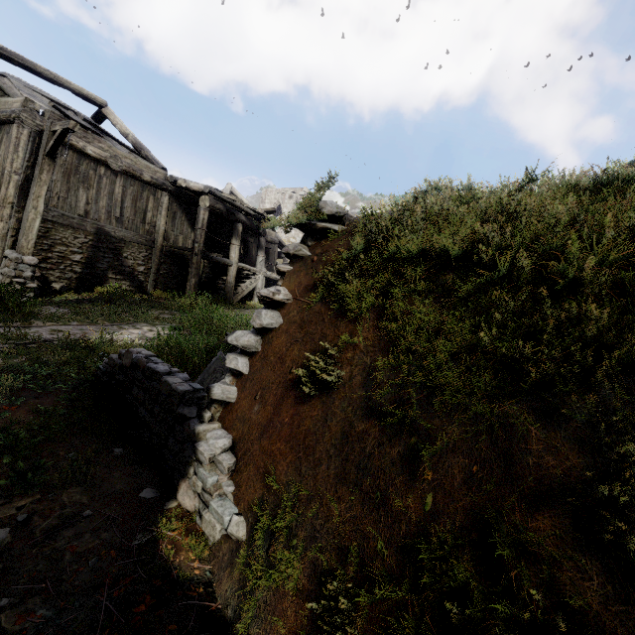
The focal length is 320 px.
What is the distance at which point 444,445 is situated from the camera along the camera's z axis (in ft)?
5.58

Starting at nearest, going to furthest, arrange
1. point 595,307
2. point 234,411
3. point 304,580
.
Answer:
point 595,307, point 304,580, point 234,411

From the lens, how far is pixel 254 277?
16516 millimetres

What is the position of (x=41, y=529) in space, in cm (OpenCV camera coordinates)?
(-203, 156, 234)

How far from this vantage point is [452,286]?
2.21 m

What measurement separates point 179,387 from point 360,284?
197cm

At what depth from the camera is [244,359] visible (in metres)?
3.21

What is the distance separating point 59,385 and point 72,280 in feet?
27.8

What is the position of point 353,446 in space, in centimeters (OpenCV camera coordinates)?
(23, 83, 203)

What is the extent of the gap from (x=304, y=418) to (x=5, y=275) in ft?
32.4

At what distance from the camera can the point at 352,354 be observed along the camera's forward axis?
2.40 metres

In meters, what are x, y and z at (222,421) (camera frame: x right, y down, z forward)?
(-0.96, 1.05, 3.22)

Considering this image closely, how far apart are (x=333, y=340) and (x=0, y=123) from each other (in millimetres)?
13316

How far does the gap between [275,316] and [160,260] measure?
1275 centimetres

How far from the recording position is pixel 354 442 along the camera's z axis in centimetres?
204

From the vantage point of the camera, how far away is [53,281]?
10.4 metres

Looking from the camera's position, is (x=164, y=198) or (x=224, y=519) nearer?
(x=224, y=519)

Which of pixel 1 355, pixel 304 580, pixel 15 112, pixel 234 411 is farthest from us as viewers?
pixel 15 112

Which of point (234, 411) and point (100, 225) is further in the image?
point (100, 225)

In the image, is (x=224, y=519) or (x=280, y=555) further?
(x=224, y=519)

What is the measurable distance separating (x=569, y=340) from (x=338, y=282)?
157 cm

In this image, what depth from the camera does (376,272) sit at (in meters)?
2.63

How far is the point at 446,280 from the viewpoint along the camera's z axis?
7.23ft
